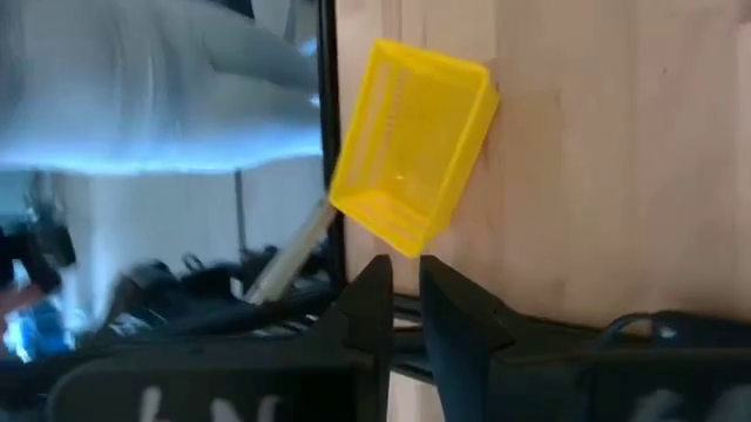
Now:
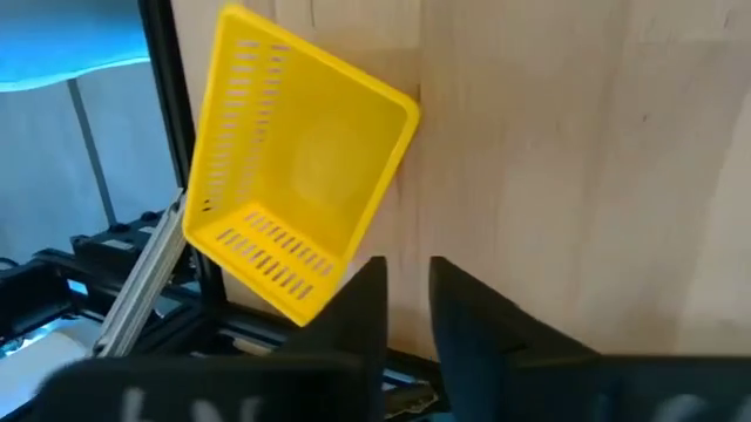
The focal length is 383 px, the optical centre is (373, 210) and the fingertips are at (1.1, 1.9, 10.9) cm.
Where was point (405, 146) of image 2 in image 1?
[484, 120]
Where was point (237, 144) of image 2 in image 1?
[371, 143]
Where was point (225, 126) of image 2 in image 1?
[365, 127]
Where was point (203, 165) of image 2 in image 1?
[348, 154]
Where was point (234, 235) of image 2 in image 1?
[364, 204]
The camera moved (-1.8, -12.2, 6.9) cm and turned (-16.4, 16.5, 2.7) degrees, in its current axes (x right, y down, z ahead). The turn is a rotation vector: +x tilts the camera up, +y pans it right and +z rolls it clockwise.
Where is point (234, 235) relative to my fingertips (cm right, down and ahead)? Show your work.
Match in image 1: (364, 204)
Lens distortion: small
With the camera's turn undone = (364, 204) rotated by (16.4, -16.5, -2.7) degrees = (243, 90)
Shift in y = 90 - 235 = -145 px
Pixels from centre = 90 - 210 = -120 px
Depth = (focal length × move down - pixels from centre × move ahead) / shift = (383 × (-12.2) - (-120) × 6.9) / (-145) = (-4672.6 - (-828)) / (-145) = -3844.6 / (-145) = 26.5 cm
Right of the camera = (x - centre x) × depth / focal length = (234 - 373) × 26.5 / 383 = -9.6 cm
Down from the camera = (y - centre y) × depth / focal length = (235 - 210) × 26.5 / 383 = 1.7 cm
From the fingertips = (right, down, depth) - fingertips = (-9.6, 1.7, 26.5) - (1.1, 1.9, 10.9) = (-10.7, -0.2, 15.6) cm
Is that point where the fingertips would close? no
